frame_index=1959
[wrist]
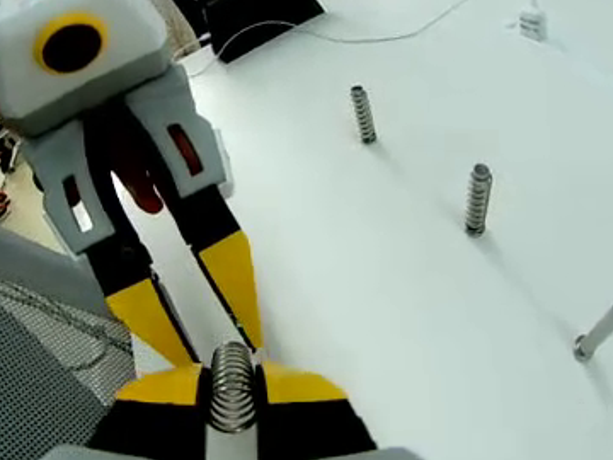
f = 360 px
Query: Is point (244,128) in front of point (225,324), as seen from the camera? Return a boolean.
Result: false
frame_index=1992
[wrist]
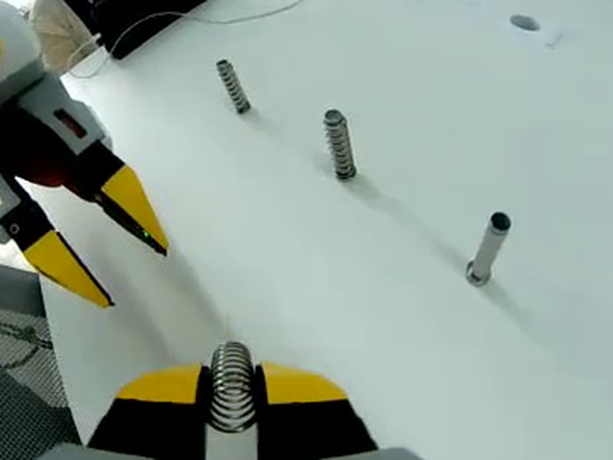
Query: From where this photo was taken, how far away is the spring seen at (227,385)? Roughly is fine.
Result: about 106 mm
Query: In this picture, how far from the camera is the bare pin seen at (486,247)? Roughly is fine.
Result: about 170 mm
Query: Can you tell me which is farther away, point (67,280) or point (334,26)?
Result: point (334,26)
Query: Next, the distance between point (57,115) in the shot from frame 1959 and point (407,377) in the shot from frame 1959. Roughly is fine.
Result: about 228 mm
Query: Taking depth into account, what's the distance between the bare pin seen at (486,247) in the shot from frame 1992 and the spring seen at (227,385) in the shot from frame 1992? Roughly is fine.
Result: about 140 mm
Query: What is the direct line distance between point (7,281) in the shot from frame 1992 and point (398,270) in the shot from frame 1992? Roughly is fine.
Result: about 340 mm
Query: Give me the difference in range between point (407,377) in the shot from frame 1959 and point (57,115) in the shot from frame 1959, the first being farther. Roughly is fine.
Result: about 80 mm
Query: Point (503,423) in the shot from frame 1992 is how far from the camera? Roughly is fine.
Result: about 153 mm
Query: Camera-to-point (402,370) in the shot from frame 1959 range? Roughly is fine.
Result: about 200 mm
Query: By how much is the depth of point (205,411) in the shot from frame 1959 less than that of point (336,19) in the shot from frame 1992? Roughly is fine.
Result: 319 mm
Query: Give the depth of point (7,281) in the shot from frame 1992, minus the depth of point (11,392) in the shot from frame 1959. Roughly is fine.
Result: 77 mm
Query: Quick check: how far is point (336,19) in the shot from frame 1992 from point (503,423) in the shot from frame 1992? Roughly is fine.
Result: about 450 mm
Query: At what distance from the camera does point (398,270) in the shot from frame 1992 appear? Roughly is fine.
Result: about 217 mm
